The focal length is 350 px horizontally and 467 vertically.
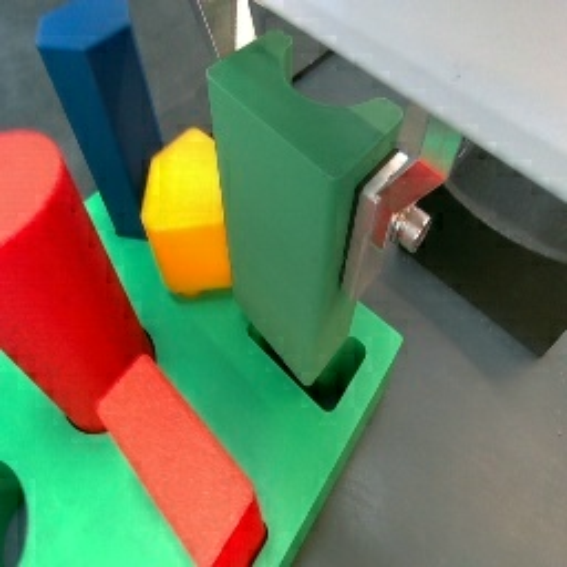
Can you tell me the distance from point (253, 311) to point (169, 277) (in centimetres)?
5.5

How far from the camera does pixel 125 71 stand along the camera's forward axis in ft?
0.595

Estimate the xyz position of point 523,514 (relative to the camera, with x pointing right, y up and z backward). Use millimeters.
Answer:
(143, -100, -199)

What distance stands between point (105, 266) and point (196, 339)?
0.069 meters

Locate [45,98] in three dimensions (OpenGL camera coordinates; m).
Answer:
(-0.200, 0.122, -0.297)

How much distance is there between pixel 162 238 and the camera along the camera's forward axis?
17.9 centimetres

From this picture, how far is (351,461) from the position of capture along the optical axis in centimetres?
21.7

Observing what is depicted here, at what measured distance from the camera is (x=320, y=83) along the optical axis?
0.426 m

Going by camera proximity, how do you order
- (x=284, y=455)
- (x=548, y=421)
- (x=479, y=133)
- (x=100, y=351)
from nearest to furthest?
(x=479, y=133) < (x=100, y=351) < (x=284, y=455) < (x=548, y=421)

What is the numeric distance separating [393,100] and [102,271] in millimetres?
368

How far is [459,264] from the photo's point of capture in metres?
0.260

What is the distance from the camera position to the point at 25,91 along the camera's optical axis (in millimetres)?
290

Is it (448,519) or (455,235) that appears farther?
(455,235)

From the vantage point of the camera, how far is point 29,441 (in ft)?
0.584

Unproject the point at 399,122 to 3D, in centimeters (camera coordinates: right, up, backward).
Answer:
(3.9, 3.9, -11.0)

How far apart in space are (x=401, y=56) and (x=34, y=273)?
119mm

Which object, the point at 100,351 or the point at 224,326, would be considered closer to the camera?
the point at 100,351

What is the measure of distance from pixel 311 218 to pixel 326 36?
41mm

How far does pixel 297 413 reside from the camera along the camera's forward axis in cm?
18.0

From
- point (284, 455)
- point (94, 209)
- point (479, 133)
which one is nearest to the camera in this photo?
point (479, 133)

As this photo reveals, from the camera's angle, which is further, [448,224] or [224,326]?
[448,224]

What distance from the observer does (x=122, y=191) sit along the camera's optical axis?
0.705ft
